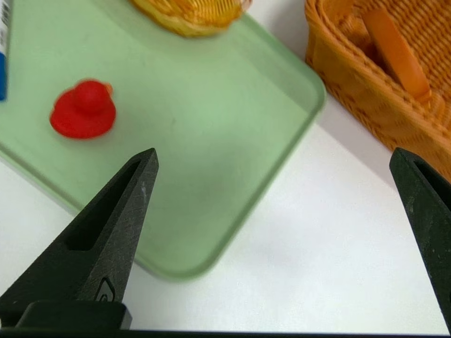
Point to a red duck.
(83, 109)

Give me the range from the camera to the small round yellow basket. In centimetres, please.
30.7 cm

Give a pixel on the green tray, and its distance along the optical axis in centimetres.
(206, 121), 29.7 cm

